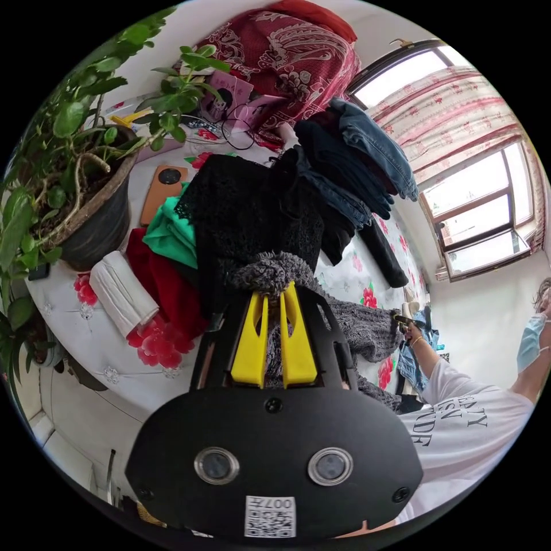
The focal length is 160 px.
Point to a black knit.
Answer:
(252,212)

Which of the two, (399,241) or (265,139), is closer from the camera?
(265,139)

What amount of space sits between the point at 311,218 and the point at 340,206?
0.556 feet

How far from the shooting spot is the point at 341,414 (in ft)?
0.137

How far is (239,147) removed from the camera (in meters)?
0.402

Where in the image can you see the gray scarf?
(269, 272)

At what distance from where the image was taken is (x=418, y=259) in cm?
151.6

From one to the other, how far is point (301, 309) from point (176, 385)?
258mm

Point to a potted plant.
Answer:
(74,172)

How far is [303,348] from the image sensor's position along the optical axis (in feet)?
0.238

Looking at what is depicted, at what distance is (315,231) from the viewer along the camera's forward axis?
0.319 metres

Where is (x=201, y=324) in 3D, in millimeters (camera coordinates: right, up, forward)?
(-122, -72, 242)

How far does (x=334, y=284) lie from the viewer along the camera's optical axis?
18.71 inches

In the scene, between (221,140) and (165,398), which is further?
(221,140)

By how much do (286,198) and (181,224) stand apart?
17.4cm

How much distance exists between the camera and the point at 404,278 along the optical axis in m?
0.699

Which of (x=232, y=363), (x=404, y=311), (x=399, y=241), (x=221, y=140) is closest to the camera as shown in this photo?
(x=232, y=363)

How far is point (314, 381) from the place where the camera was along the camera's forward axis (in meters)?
0.061

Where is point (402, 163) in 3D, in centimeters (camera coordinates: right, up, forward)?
(30.6, 28.3, 25.8)

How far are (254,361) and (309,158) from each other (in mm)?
472
